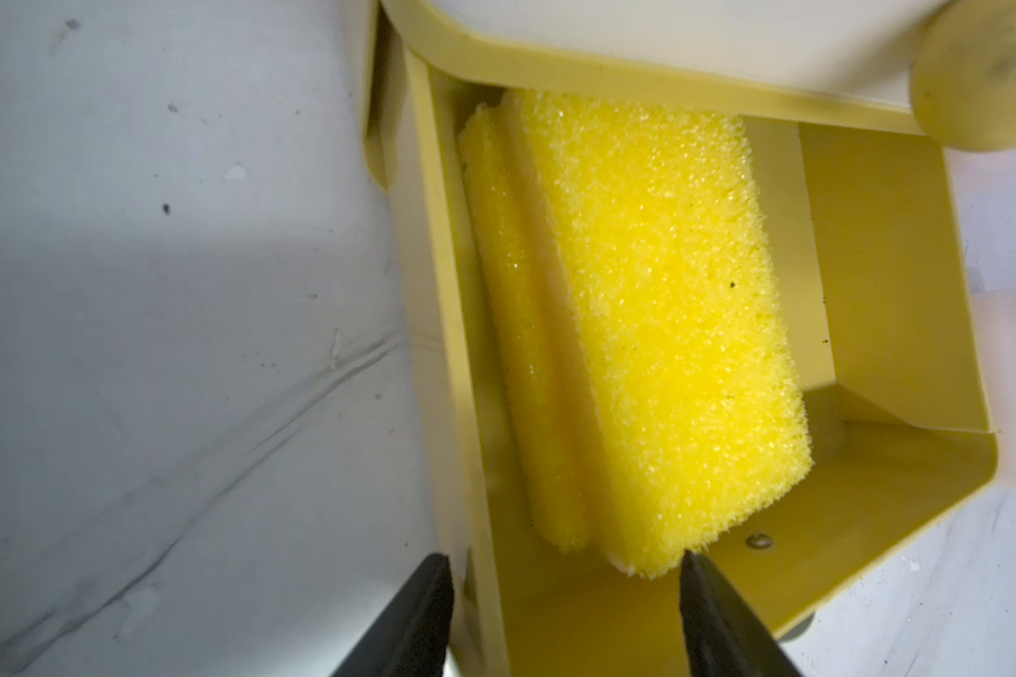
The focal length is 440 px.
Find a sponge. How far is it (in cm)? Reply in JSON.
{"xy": [628, 211], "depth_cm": 10.8}
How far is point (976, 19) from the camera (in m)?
0.07
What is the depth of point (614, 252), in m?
0.10
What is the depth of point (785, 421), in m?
0.13
